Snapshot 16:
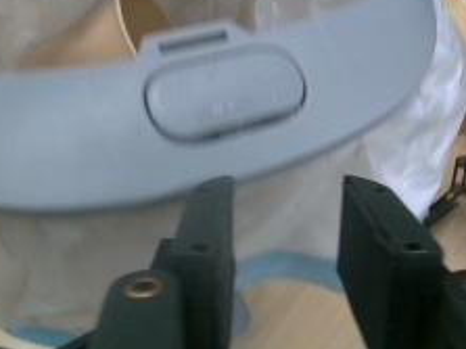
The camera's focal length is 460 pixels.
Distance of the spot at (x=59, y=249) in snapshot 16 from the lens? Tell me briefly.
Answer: Looks like 11.6 cm.
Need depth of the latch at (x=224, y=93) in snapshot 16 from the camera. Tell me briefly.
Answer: That's 11.6 cm.
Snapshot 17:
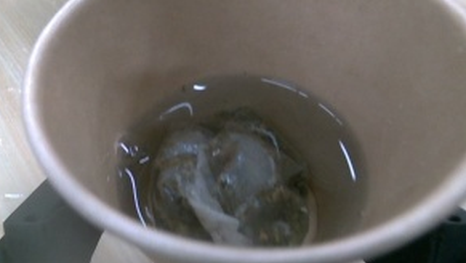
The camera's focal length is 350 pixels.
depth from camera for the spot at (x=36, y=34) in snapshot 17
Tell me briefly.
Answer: Its depth is about 19.5 cm.
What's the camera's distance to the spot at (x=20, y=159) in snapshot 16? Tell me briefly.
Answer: Roughly 10.2 cm from the viewpoint.
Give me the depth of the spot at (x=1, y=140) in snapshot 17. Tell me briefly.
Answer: Approximately 14.7 cm.
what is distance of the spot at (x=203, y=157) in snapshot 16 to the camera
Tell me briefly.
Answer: Roughly 10.9 cm.
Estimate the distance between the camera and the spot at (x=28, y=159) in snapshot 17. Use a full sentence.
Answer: The camera is 14.1 cm from the spot at (x=28, y=159) in snapshot 17.
